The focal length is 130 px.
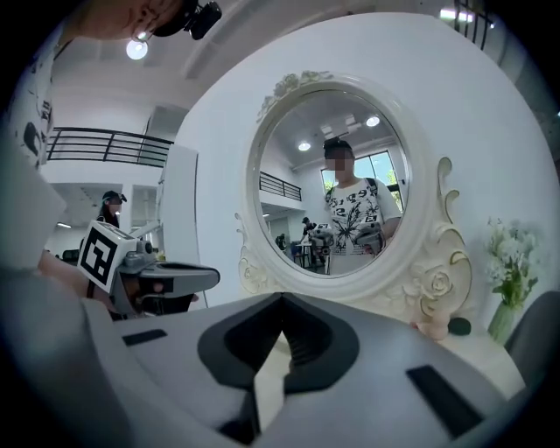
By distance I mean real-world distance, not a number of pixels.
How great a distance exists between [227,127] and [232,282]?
74.1 centimetres

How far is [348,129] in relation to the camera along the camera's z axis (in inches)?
11.52

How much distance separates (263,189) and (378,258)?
399 mm

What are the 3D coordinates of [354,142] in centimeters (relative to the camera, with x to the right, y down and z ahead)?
(19.1, -21.6, 28.6)

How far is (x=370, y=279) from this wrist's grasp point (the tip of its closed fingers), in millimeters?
225

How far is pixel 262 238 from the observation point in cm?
42.8

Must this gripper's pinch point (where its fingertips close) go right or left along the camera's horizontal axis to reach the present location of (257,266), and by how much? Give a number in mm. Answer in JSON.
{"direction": "left", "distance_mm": 71}

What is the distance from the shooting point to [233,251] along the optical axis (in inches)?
20.27

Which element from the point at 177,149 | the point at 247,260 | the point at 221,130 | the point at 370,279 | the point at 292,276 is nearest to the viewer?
the point at 370,279

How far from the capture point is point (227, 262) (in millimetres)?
555

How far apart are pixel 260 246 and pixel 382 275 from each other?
1.095ft

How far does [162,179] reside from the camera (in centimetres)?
77.5

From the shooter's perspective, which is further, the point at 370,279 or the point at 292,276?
the point at 292,276

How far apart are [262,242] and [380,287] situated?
33.6 cm

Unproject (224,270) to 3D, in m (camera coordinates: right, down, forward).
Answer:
(-0.268, 0.215, 0.578)

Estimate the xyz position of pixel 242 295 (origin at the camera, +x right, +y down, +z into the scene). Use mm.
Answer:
(-151, 276, 474)

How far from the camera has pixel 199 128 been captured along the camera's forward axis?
0.801 metres

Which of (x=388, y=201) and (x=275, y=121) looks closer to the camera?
(x=388, y=201)

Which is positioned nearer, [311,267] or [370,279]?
[370,279]

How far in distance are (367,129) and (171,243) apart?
1209 millimetres

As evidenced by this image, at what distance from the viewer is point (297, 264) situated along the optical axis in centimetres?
37.5

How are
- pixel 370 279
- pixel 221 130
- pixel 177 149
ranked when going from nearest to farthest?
pixel 370 279 < pixel 221 130 < pixel 177 149

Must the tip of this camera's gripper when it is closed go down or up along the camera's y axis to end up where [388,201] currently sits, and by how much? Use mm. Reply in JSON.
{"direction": "up", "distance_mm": 104}

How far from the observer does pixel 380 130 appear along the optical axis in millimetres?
236

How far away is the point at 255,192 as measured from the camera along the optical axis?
46.6cm

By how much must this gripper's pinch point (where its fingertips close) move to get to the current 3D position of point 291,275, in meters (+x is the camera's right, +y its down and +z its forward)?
(0.035, 0.081, 0.234)

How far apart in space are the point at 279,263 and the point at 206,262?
0.584 m
